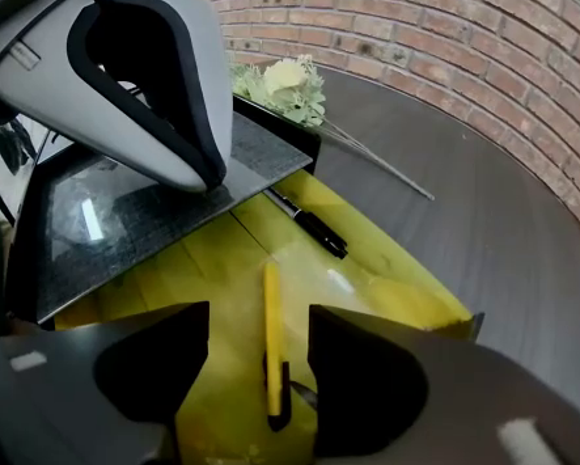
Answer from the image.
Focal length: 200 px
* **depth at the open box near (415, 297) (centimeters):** 12.9
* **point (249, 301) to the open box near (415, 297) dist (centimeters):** 11.6
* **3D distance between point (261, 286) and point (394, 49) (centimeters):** 64.7
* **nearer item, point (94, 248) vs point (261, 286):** point (94, 248)
